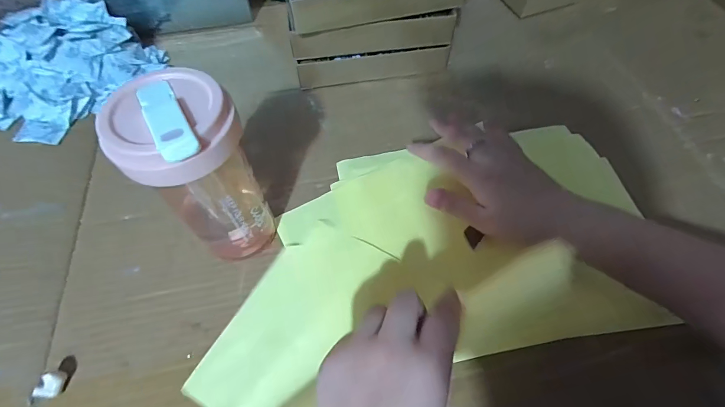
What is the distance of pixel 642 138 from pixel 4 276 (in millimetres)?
718

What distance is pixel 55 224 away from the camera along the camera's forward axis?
0.374 m

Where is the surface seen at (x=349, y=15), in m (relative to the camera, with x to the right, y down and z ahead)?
(-0.015, -0.214, 0.399)

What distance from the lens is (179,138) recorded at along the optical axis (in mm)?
205

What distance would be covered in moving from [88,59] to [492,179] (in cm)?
50.9

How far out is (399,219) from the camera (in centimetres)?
35.9

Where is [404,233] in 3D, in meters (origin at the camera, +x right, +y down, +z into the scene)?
(0.043, 0.031, 0.354)

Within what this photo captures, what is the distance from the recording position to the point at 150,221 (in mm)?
377

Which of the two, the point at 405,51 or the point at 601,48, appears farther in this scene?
the point at 601,48

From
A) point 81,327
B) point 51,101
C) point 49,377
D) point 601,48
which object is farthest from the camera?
point 601,48

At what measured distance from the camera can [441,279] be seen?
331 millimetres

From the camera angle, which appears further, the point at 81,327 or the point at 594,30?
the point at 594,30

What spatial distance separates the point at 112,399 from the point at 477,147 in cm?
39.0

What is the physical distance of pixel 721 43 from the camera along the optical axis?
0.471 m

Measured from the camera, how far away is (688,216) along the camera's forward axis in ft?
1.269

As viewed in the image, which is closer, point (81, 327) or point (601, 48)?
point (81, 327)

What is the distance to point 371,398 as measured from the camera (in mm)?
192

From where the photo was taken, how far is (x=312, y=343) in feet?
1.016

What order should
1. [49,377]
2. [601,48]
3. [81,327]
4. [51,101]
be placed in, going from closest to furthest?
[49,377] → [81,327] → [51,101] → [601,48]

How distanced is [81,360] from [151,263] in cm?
9.5

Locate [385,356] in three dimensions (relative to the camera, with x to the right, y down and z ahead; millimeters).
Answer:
(13, 88, 202)

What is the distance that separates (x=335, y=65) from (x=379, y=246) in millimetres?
258

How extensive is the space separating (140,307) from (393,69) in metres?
0.400
